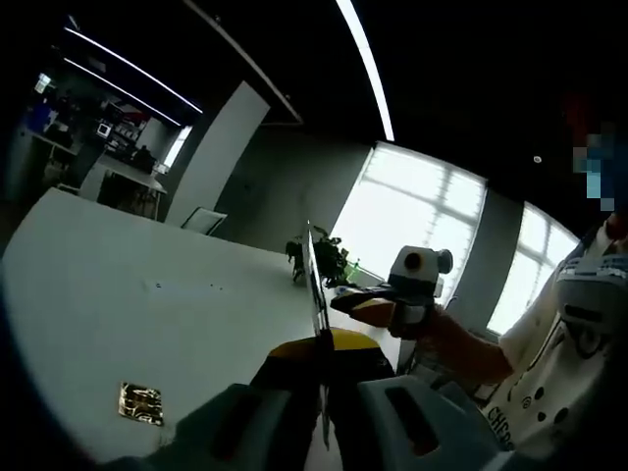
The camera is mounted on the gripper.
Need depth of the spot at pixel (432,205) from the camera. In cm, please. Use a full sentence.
The spot at pixel (432,205) sits 238 cm from the camera.

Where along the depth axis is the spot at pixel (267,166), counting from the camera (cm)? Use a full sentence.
Relative to the camera, the spot at pixel (267,166) sits at a depth of 328 cm.

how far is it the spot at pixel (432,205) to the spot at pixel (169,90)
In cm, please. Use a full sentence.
The spot at pixel (169,90) lies at a distance from the spot at pixel (432,205) of about 553 cm.

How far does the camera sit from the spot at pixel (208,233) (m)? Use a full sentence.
Relative to the camera, the spot at pixel (208,233) sits at a depth of 1.40 m.

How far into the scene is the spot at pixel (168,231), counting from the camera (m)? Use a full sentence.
The distance from the camera to the spot at pixel (168,231) is 0.79 m.

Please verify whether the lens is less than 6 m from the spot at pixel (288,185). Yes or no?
Yes.

